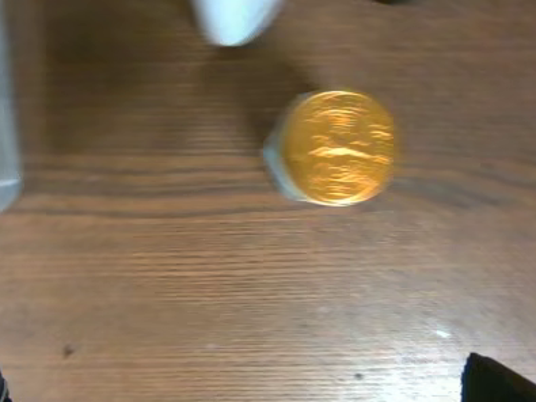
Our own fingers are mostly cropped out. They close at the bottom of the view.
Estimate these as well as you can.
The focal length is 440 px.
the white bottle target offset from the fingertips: 0.3 inches right, 3.0 inches up, 3.7 inches forward.
